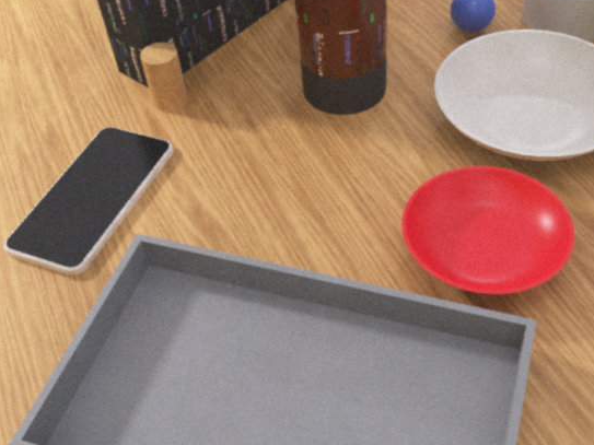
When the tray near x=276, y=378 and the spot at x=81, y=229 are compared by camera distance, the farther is the spot at x=81, y=229.
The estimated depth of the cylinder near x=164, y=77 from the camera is 686 mm.
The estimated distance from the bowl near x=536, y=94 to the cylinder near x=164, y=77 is 325 mm.
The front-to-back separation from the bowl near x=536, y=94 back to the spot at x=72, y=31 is 126 mm.
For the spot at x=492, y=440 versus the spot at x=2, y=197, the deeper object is the spot at x=2, y=197.
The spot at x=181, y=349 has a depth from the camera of 540 mm.
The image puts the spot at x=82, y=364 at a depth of 525 mm.
